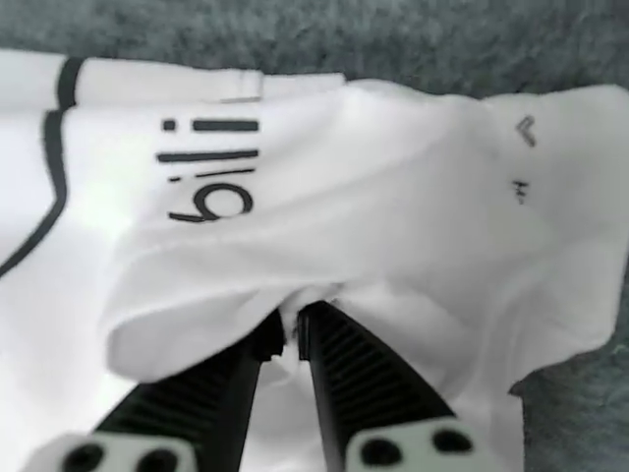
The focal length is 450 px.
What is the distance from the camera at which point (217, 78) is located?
0.106 meters

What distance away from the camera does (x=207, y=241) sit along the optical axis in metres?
0.131

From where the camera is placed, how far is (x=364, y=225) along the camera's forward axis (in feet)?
0.422

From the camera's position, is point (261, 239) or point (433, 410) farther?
point (261, 239)

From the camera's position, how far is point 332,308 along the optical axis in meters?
0.140

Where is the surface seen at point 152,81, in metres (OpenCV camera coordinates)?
(-0.037, -0.037, 0.112)

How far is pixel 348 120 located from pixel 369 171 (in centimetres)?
1.6

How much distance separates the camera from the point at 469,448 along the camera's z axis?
87 millimetres

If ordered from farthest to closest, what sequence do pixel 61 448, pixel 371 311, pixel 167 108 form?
pixel 371 311 → pixel 167 108 → pixel 61 448

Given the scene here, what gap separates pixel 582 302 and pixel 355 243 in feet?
0.242

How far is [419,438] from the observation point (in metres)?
0.088

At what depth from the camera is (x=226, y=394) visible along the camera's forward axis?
0.107 m

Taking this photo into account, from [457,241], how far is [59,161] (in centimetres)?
11.4

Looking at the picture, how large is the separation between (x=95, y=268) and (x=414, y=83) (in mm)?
107

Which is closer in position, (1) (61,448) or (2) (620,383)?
(1) (61,448)

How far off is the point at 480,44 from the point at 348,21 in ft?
0.094

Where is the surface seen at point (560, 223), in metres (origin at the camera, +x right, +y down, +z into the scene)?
(0.074, -0.002, 0.129)

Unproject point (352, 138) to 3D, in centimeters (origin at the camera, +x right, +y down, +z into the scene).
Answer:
(1.3, -2.5, 12.0)

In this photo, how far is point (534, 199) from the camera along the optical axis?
0.419 ft

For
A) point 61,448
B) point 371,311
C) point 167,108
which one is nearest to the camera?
point 61,448

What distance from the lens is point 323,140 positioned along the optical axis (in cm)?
12.1

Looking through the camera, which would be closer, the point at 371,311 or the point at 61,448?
the point at 61,448

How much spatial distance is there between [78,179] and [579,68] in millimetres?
128
